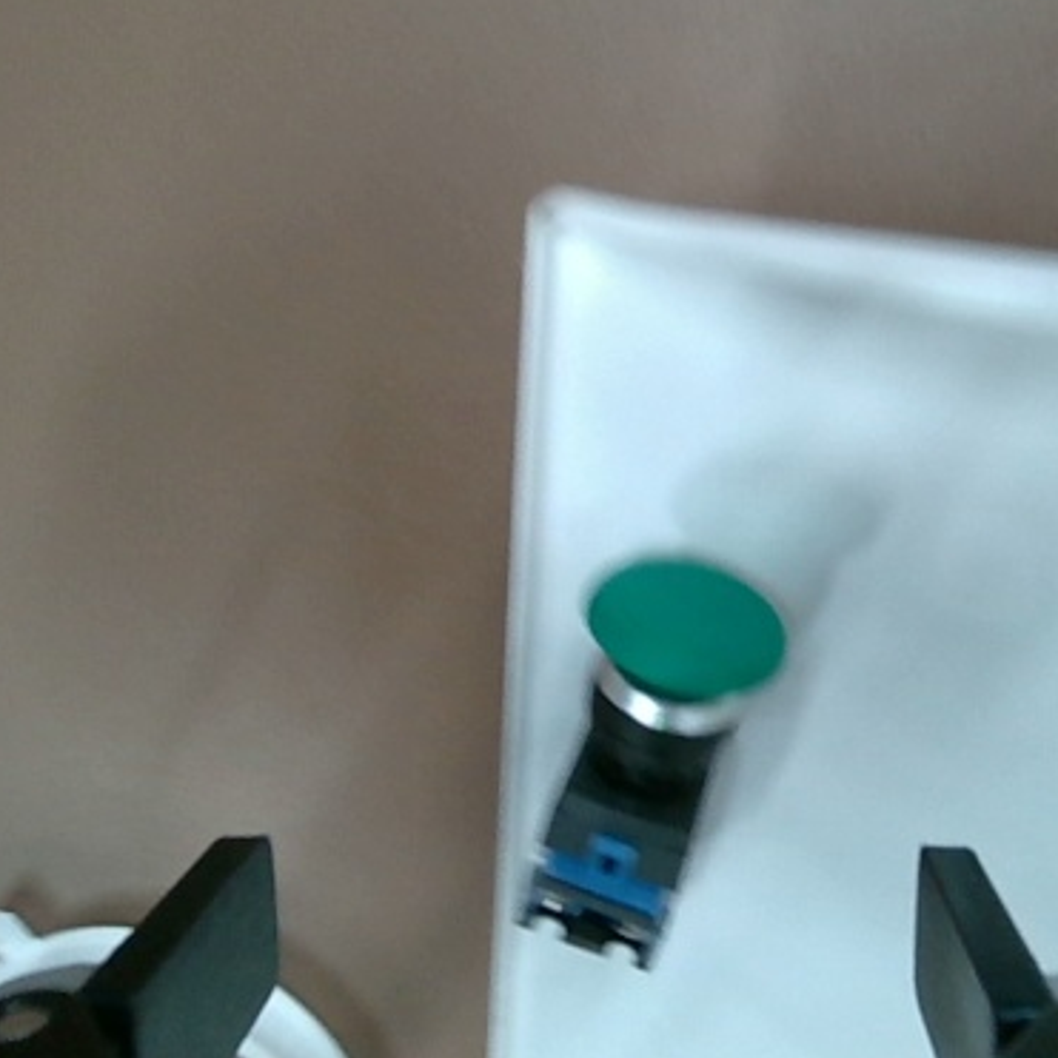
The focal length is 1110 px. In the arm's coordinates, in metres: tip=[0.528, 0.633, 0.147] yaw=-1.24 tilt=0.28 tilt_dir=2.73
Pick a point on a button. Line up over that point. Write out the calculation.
Button: at (663, 728)
Spot straight below the gripper: (660, 719)
Gap right in the image ≈ 0.000 m
Gap up in the image ≈ -0.004 m
Image right, in the arm's axes = (cos(yaw), sin(yaw)) = (cos(-1.24), sin(-1.24)) = (0.325, -0.946)
Image up, in the arm's axes = (-sin(yaw), cos(yaw)) = (0.946, 0.325)
Move = gap right × image right + gap up × image up = 0.000 × (0.325, -0.946) + (-0.004) × (0.946, 0.325) = (-0.004, -0.001) m
Target = tip + move = (0.528, 0.633) + (-0.004, -0.001) = (0.524, 0.632) m
Length of the move = √((-0.004)² + (-0.001)²) = 0.004 m
Lined up already (within 0.02 m)? 0.004 < 0.02, so yes
